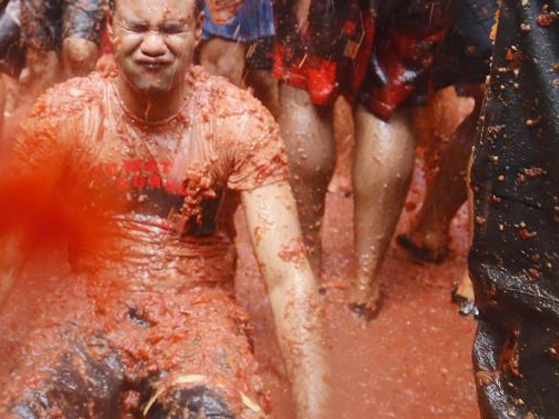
Prompt: What is the depth value of the man's wet t-shirt near (157, 175), in m?
Response: 1.52 m

Prompt: I need to know: is the surface at (7, 48) over 5 m from the camera?
Response: no

Prompt: Tell me the distance between the camera and the surface at (189, 280). Use m.
Response: 1.51 m

Prompt: Please compute the straight-line distance between the man's wet t-shirt near (157, 175) and the surface at (228, 116). Use m.
Response: 0.16 m

